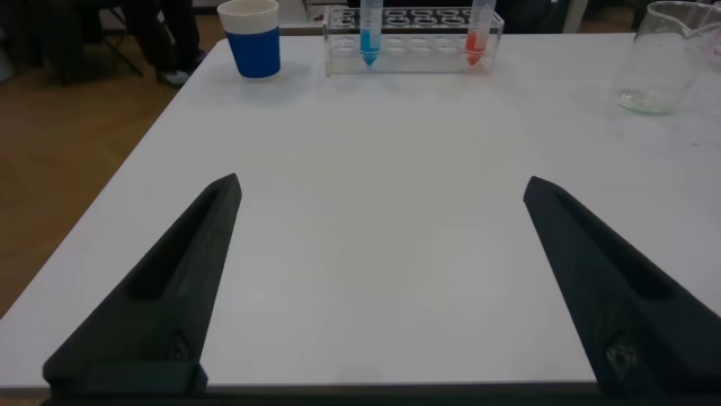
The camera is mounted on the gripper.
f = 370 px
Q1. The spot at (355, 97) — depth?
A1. 46.7 cm

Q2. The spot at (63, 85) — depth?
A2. 211.3 cm

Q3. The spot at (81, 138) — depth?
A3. 170.2 cm

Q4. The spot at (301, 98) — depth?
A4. 46.6 cm

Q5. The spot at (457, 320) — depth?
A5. 24.3 cm

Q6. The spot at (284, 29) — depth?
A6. 192.9 cm

